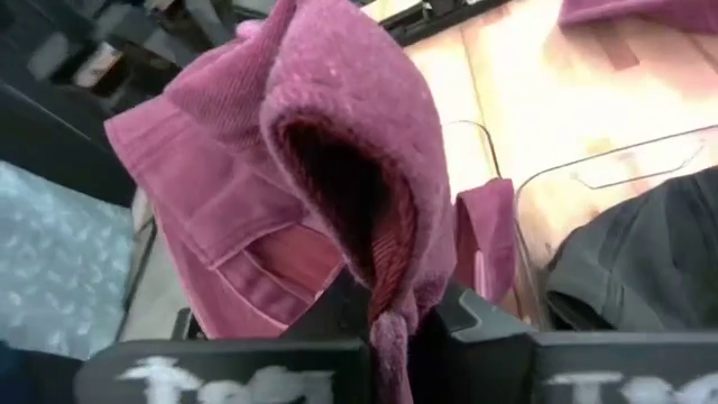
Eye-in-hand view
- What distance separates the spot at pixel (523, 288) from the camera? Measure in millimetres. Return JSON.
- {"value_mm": 326}
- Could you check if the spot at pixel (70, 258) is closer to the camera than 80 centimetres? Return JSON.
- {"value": false}
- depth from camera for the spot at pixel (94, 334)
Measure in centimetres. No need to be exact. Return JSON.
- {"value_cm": 190}
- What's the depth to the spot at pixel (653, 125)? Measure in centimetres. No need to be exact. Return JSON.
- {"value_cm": 34}
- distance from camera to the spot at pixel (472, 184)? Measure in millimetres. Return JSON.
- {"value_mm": 407}
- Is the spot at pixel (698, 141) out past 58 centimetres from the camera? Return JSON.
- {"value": false}
